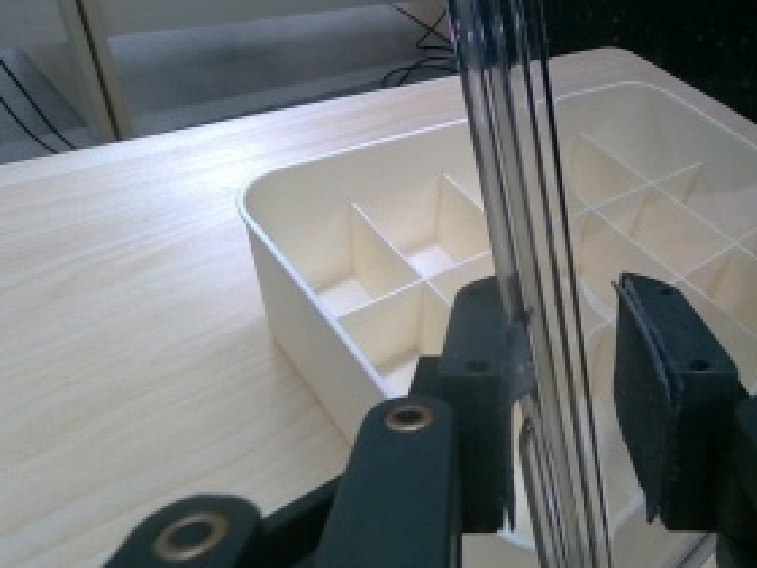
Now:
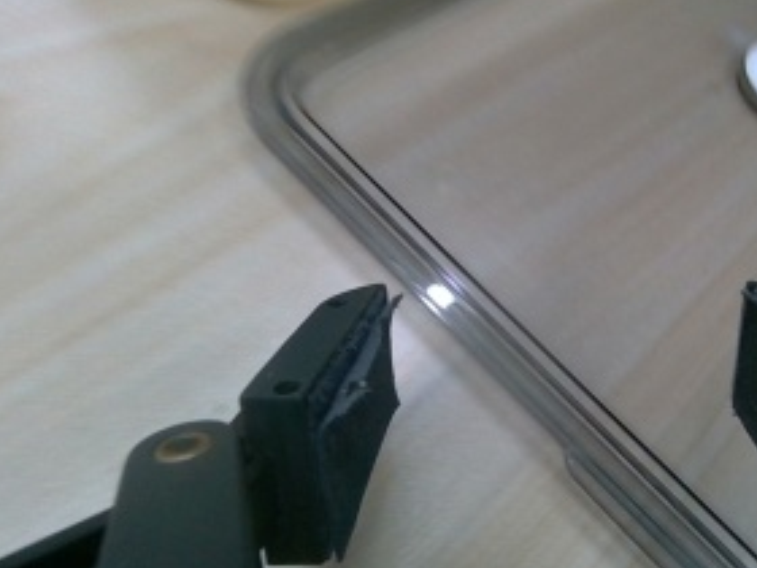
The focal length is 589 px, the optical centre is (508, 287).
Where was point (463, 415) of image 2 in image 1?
out of view
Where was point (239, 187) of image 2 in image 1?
out of view
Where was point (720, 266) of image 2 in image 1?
out of view
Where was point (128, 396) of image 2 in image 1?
out of view
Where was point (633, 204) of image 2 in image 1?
out of view
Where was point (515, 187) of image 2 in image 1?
out of view
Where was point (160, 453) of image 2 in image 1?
on the gripper
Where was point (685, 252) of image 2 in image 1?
out of view
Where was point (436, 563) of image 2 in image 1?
out of view
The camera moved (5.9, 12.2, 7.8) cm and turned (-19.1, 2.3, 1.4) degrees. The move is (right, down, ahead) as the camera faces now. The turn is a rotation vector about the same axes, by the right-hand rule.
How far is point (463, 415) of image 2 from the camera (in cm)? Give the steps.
In image 1: out of view, so can't triangulate
Estimated depth: about 13.2 cm
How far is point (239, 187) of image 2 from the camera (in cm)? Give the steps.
In image 1: out of view, so can't triangulate
Estimated depth: about 14.3 cm
